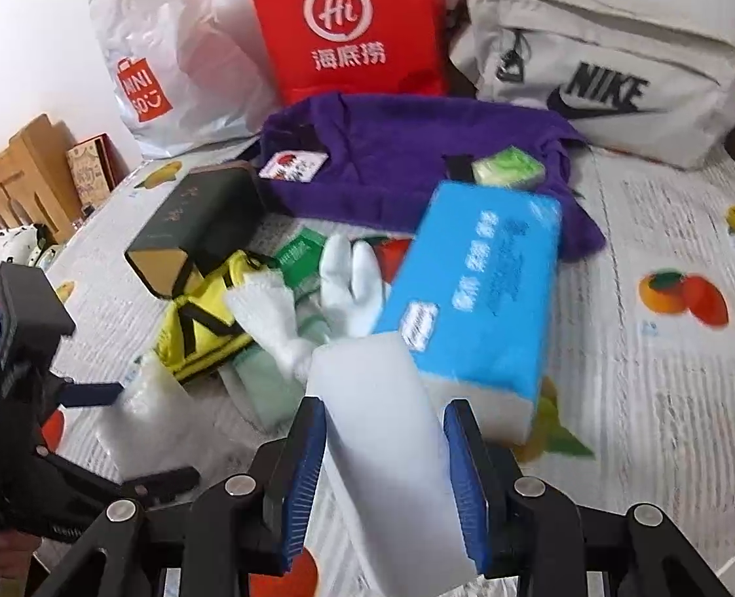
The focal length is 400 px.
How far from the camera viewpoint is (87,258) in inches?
16.48

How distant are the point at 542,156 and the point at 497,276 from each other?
205 millimetres

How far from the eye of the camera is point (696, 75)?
0.274m

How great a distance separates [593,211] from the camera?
0.310 metres

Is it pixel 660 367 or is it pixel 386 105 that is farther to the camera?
pixel 386 105

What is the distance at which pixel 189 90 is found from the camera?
1.440ft

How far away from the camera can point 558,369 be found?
223 mm

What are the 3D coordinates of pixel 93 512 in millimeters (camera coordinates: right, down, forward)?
(-135, 103, 142)

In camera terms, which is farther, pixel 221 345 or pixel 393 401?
pixel 221 345

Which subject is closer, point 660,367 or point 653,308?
point 660,367

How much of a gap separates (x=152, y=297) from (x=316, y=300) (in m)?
0.172

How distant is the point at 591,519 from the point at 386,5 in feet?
1.642

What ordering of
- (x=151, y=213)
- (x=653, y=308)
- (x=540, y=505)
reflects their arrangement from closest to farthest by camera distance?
(x=540, y=505)
(x=653, y=308)
(x=151, y=213)

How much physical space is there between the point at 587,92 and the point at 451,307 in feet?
1.067

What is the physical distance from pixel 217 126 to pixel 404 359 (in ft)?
1.668

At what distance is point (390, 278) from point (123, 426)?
23.0cm

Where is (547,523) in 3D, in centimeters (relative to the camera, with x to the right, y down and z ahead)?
(3.2, 4.0, 5.8)

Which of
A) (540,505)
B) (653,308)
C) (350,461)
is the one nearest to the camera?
(540,505)

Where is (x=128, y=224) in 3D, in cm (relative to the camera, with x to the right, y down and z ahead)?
(-30.8, -9.6, 44.7)

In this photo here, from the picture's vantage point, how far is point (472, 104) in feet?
1.365

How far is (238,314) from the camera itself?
241 mm

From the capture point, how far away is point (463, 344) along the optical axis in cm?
18.3

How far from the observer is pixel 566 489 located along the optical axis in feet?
0.573
